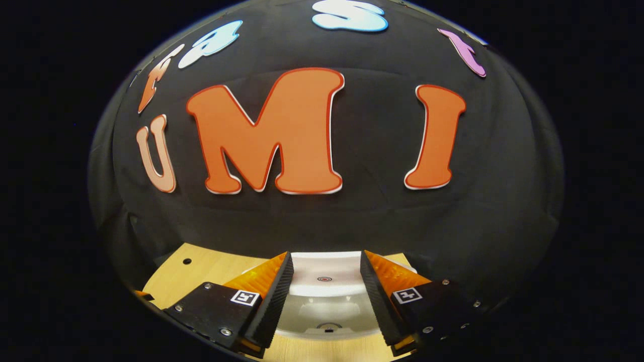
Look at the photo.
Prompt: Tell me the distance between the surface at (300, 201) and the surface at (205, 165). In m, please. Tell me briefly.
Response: About 0.267m apart.

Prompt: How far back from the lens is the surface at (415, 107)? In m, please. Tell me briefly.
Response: About 0.261m from the camera.

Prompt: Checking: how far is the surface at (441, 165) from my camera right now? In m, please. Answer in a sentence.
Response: The camera is 0.331m from the surface at (441, 165).

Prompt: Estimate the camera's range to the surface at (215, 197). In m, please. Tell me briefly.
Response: About 0.383m.

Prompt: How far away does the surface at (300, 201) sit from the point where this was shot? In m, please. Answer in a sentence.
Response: I'd estimate 0.391m.

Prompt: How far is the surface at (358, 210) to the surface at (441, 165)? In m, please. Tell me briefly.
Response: Close to 0.263m.

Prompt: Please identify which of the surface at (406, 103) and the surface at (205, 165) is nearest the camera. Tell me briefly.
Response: Looks like the surface at (406, 103).

